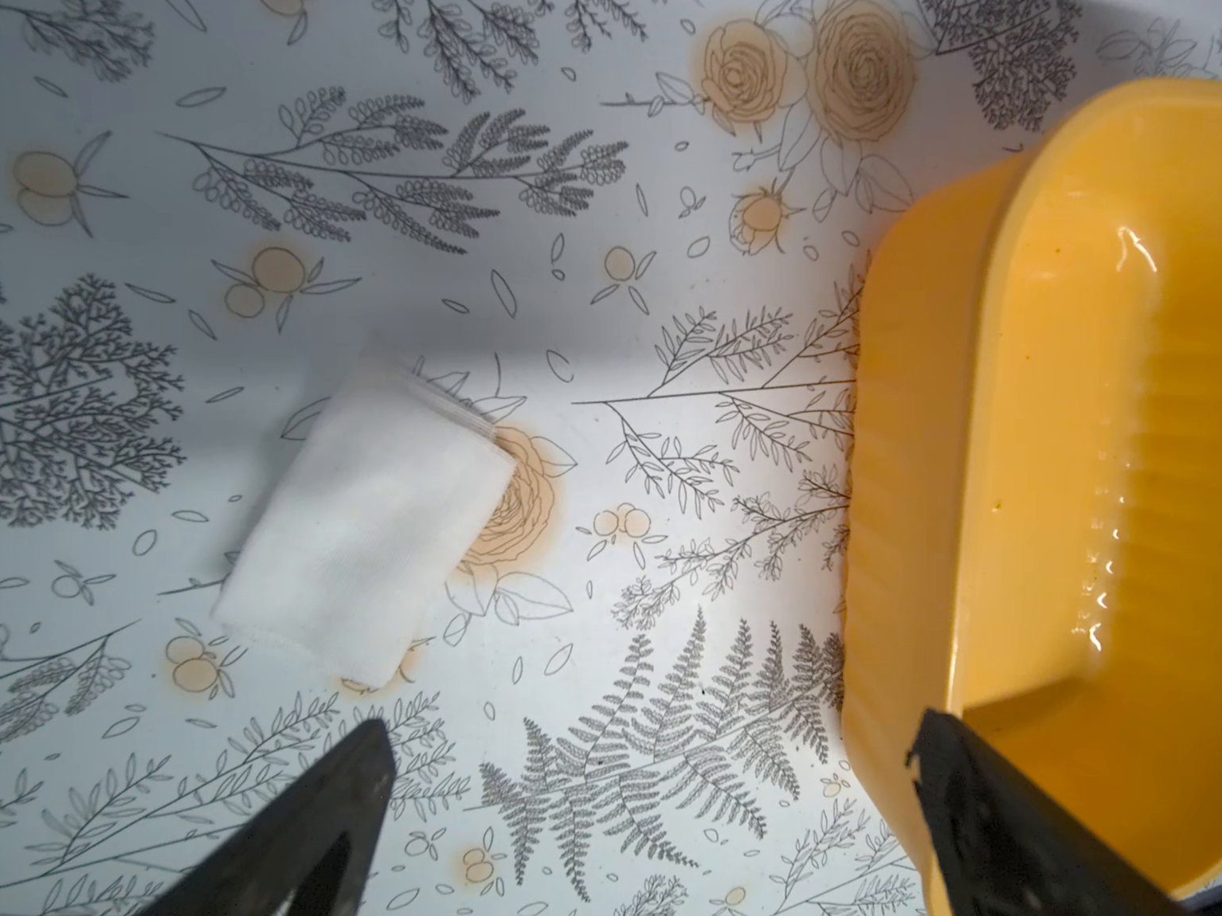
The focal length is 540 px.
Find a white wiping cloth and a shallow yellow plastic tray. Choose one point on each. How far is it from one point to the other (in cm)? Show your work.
White wiping cloth: pixel (385, 499), depth ~ 15.0 cm
Shallow yellow plastic tray: pixel (1133, 307), depth ~ 21.7 cm
Difference in the image plane ~ 27.7 cm
Depth difference = 21.7 - 15.0 = 6.7 cm
Total distance = sqrt(difference in the image plane**2 + depth difference**2) = sqrt(27.7**2 + 6.7**2) = 28.5 cm
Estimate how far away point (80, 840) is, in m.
0.150
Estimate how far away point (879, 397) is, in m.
0.169
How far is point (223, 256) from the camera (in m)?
0.135
